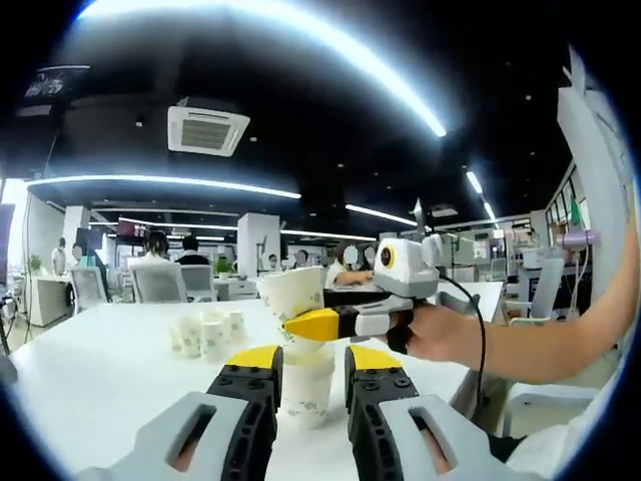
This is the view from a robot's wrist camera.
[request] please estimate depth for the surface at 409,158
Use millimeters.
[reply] 2970 mm
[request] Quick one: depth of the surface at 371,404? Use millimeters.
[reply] 58 mm
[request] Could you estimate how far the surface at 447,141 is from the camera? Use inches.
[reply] 93.7 in
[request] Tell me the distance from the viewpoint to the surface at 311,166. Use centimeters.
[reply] 331.9 cm
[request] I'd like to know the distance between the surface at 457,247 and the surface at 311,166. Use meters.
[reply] 3.618 m
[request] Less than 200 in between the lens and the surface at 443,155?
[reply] yes
